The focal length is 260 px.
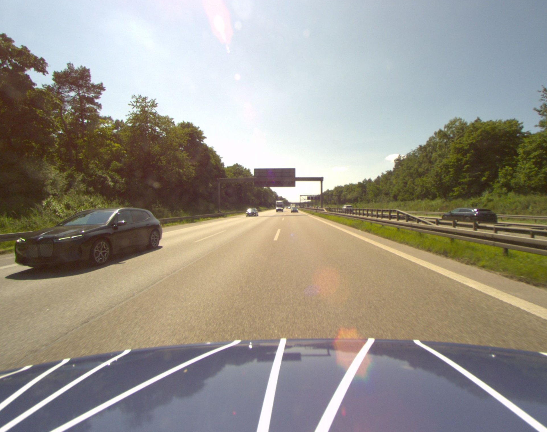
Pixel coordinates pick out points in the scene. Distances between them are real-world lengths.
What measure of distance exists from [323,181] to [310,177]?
246 cm

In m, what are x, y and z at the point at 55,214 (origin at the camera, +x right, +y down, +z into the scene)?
(-15.47, -0.14, 19.15)

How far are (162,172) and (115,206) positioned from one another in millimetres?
11973

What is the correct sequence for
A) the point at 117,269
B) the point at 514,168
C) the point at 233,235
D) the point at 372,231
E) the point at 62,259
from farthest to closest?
the point at 514,168, the point at 233,235, the point at 372,231, the point at 117,269, the point at 62,259

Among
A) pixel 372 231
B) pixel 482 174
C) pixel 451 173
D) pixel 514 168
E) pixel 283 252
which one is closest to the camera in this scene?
pixel 283 252

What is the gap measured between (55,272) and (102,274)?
5.61 ft

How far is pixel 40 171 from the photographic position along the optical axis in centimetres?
2086

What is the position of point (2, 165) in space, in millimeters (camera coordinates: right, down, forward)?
(-18501, -3450, 18450)

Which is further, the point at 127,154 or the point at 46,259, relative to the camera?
the point at 127,154

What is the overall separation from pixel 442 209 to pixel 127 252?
51133mm

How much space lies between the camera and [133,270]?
760 cm

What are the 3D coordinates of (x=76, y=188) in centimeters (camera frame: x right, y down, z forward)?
(-1809, -256, 2459)

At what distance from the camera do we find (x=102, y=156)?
115 ft

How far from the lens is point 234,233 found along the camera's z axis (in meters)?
17.1

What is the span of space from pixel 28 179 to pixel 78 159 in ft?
66.8

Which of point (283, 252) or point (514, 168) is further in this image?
point (514, 168)

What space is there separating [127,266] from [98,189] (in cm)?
2314

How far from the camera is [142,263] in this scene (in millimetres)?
8392

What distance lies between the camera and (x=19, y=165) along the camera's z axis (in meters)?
19.8

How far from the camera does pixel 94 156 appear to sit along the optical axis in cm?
3106

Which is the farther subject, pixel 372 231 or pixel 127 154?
pixel 127 154

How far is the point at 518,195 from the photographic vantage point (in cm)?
3364

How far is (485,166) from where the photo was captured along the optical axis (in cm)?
3979
